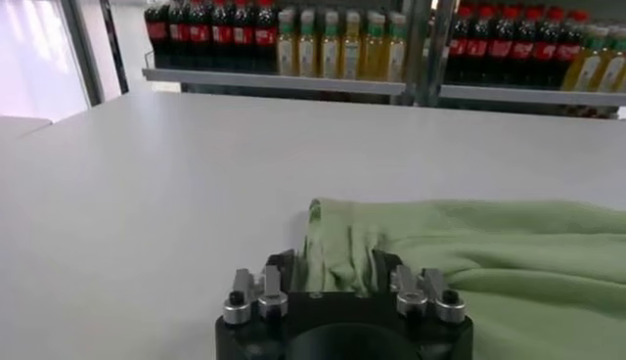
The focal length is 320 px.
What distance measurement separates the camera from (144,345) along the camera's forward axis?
0.179 meters

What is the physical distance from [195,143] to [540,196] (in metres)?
0.414

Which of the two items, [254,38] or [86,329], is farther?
[254,38]

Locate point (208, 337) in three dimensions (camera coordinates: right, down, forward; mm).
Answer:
(-62, 90, 186)

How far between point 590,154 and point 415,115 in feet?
0.827

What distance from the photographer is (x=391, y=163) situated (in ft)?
1.295

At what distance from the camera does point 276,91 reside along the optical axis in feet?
4.452

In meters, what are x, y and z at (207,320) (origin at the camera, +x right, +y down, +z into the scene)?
(-0.066, 0.084, 0.196)

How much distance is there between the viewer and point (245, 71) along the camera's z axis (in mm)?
1104

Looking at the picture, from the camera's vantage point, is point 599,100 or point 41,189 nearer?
point 41,189

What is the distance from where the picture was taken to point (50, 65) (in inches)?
71.11

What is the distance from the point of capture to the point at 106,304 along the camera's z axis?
0.200 m

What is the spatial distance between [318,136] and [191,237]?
9.75 inches

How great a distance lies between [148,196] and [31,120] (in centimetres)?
28.8

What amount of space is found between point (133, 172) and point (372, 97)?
1.142m

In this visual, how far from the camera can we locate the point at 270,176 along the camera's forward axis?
1.161 feet

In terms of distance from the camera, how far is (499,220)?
0.888 ft

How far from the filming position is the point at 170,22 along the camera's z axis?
103.8 centimetres

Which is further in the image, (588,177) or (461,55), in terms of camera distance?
(461,55)

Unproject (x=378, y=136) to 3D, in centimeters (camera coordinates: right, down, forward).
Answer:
(9.0, -6.7, 46.7)

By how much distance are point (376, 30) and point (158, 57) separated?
2.438ft

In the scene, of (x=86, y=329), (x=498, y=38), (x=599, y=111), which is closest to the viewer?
(x=86, y=329)

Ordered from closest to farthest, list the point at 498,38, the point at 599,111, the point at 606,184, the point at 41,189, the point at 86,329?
the point at 86,329, the point at 41,189, the point at 606,184, the point at 498,38, the point at 599,111
